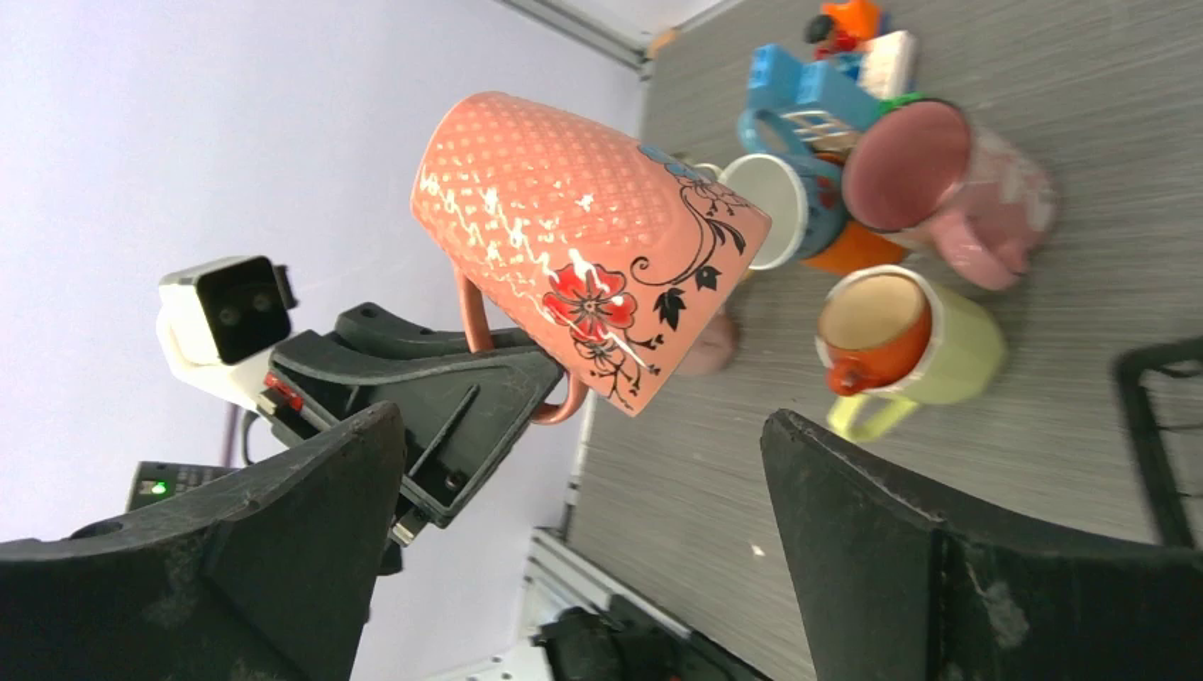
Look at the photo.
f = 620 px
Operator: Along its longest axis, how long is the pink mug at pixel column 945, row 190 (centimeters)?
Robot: Approx. 13.5 centimetres.
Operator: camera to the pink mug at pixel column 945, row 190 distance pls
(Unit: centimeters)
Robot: Approx. 36.3 centimetres.
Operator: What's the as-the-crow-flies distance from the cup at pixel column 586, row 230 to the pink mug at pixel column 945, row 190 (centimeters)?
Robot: Approx. 28.8 centimetres.
